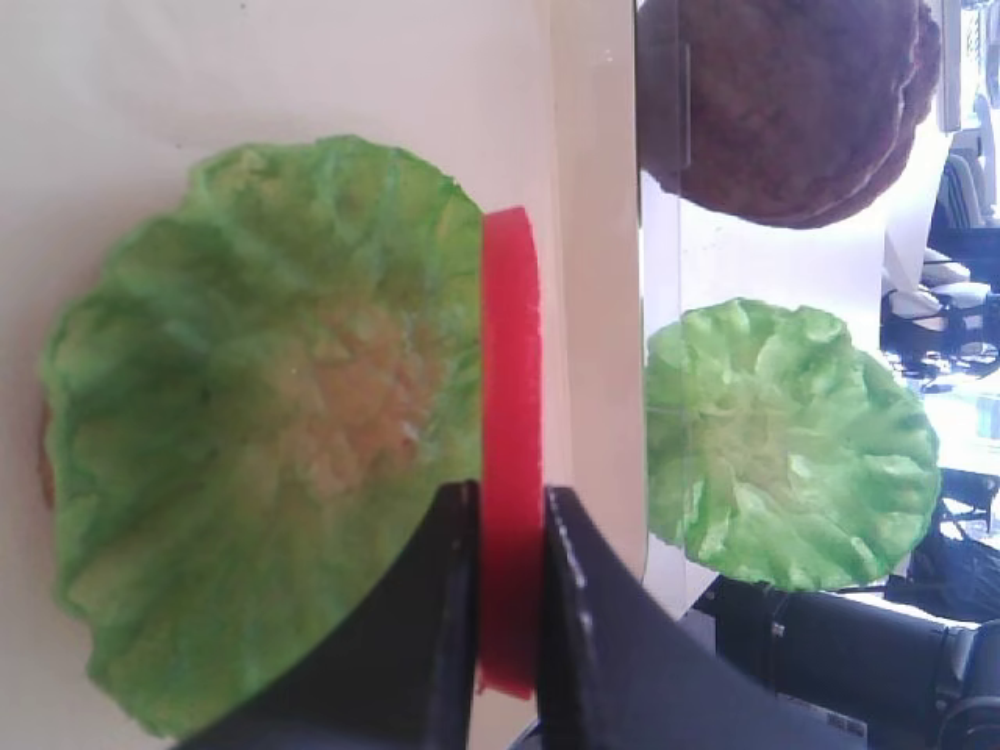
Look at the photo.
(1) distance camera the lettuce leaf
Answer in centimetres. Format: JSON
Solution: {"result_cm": 14.4}
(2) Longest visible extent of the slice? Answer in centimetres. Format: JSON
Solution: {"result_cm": 6.9}
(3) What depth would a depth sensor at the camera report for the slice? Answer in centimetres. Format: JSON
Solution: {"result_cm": 9.9}
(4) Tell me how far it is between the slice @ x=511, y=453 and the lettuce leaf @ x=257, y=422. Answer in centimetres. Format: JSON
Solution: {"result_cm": 6.5}
